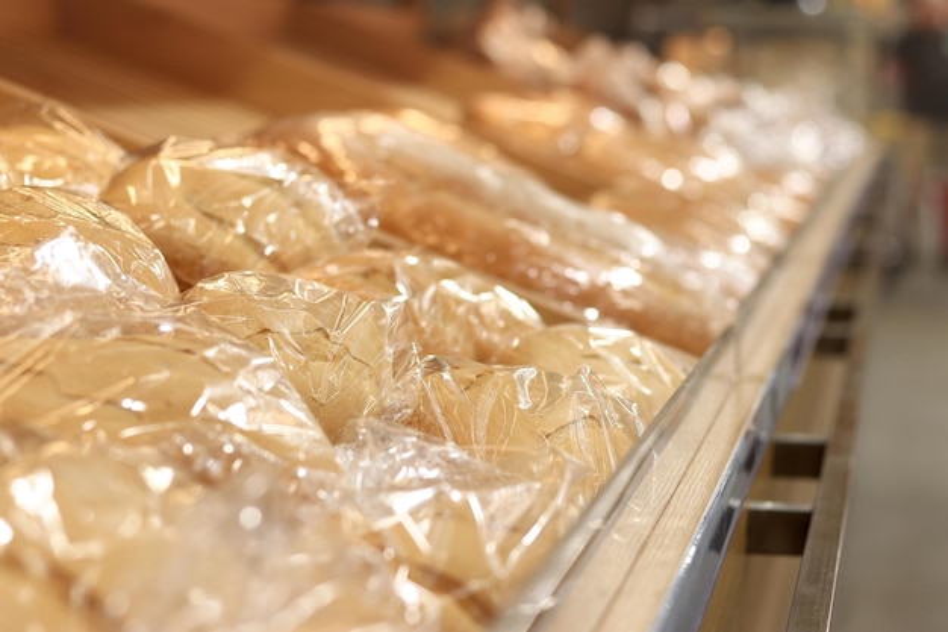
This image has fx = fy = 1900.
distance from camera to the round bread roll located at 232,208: 1.22 meters.
